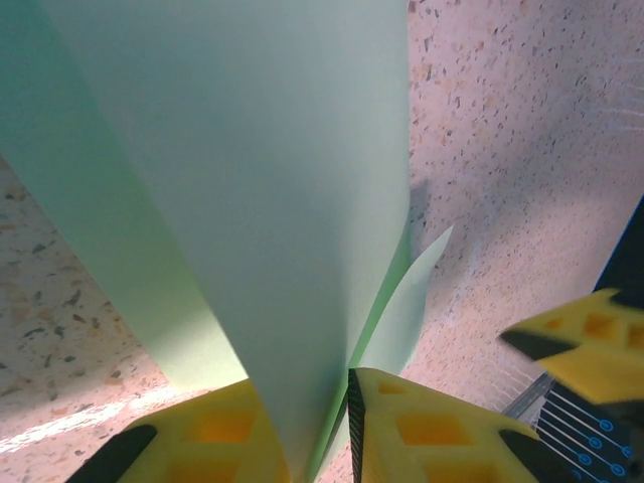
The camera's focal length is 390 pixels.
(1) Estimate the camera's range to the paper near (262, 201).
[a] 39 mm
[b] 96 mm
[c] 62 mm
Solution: [b]
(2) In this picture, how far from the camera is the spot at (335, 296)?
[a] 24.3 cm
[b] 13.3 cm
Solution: [b]
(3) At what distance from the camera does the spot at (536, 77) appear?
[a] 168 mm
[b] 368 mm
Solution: [a]
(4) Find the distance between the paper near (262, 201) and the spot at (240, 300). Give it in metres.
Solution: 0.028 m
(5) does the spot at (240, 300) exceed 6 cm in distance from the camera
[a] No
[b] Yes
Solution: [b]
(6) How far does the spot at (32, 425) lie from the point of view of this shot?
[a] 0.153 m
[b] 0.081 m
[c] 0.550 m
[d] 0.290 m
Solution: [b]
